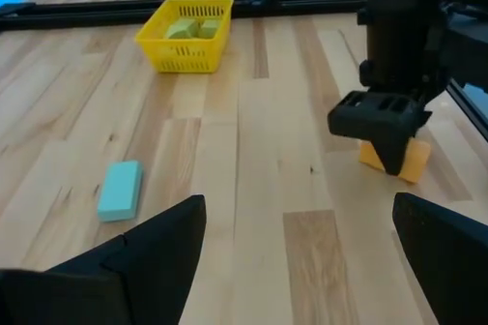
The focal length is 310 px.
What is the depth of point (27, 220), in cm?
28.4
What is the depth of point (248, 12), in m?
0.59
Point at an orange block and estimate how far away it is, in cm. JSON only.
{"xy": [418, 149], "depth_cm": 29.5}
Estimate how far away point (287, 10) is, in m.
0.59
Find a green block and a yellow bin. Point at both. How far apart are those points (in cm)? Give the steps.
Green block: at (118, 200), depth ≈ 27.7 cm
Yellow bin: at (178, 55), depth ≈ 43.3 cm
Gap in the image plane ≈ 17.8 cm
Depth gap = 43.3 - 27.7 = 15.6 cm
Distance = sqrt(gap in the image plane^2 + depth gap^2) = sqrt(17.8^2 + 15.6^2) = 23.7 cm
